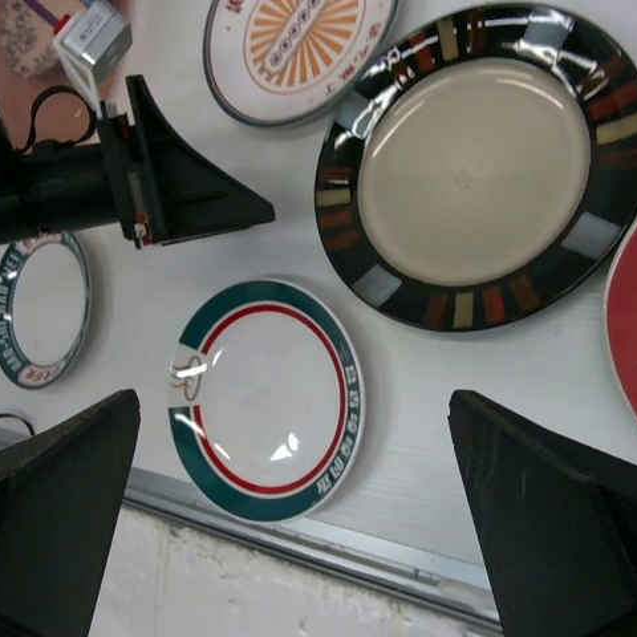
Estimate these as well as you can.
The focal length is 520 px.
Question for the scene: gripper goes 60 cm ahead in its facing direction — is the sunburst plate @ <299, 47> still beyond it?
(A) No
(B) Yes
A
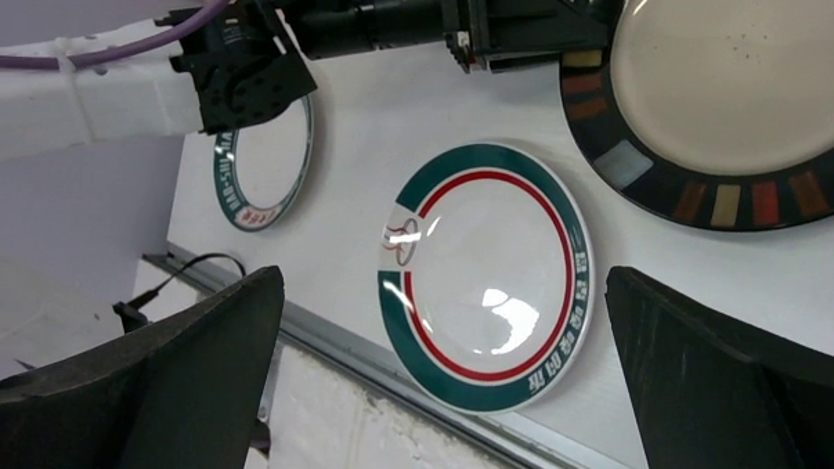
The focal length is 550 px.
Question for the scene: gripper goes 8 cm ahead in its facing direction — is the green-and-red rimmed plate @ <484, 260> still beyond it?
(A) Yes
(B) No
A
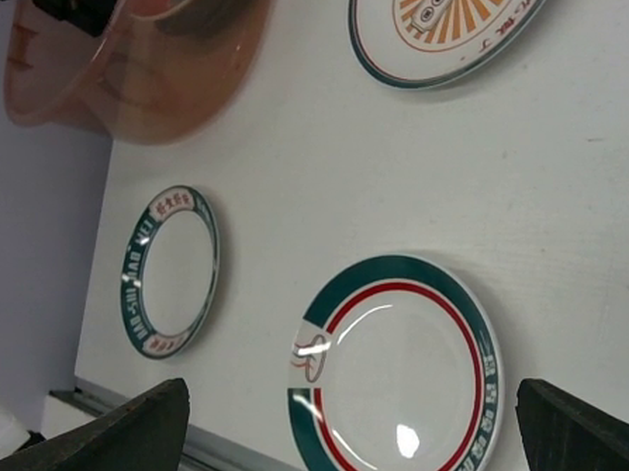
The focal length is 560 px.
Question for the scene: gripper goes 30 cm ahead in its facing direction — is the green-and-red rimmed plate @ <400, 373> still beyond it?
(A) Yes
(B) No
B
